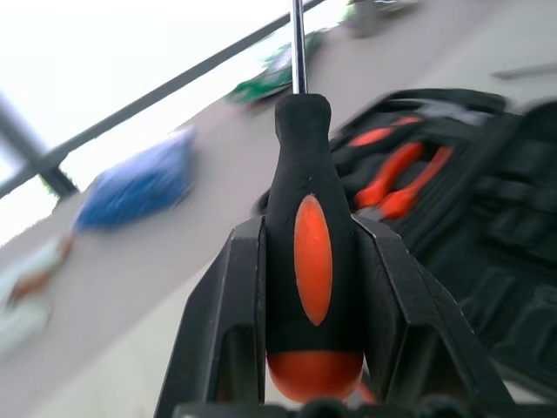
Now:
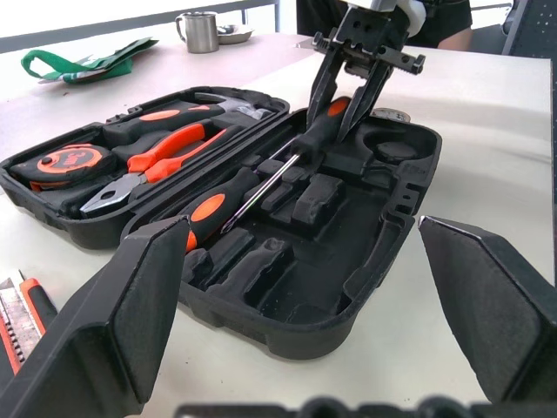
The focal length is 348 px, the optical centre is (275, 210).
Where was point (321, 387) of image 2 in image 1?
out of view
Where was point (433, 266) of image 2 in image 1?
on the gripper
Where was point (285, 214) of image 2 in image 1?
[550, 252]
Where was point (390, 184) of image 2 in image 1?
out of view
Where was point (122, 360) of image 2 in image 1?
on the gripper
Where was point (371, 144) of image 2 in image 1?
out of view
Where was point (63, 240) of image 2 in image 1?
hidden
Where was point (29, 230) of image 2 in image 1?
hidden
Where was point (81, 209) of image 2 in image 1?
hidden
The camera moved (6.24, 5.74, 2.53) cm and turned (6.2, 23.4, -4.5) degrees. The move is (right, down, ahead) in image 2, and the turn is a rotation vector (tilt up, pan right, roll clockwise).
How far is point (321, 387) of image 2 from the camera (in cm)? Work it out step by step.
Match in image 1: out of view, so can't triangulate
Depth by eye: about 14.3 cm
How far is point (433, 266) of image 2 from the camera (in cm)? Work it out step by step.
Match in image 1: it moves with the camera, so can't triangulate
Depth by eye: about 9.5 cm
